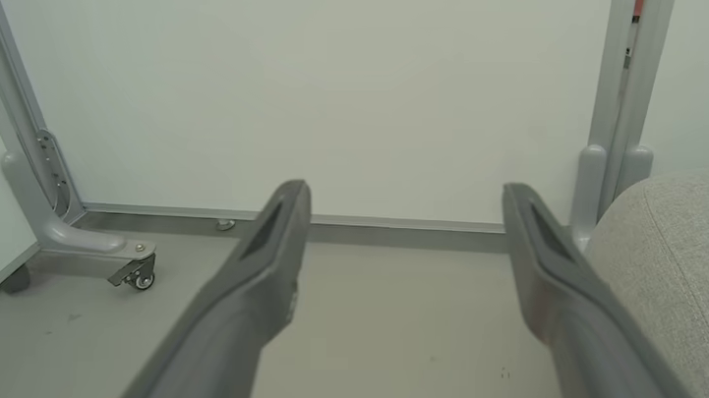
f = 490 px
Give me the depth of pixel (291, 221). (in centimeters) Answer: It's 10.0 centimeters away.
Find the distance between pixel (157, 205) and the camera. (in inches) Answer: 36.3 inches.
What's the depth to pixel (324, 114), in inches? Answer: Pixel (324, 114) sits about 29.6 inches away.
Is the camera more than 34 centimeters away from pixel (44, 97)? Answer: Yes.
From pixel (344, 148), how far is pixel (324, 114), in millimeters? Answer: Estimated: 66 millimeters.
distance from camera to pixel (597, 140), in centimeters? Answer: About 68.5 centimeters from the camera.
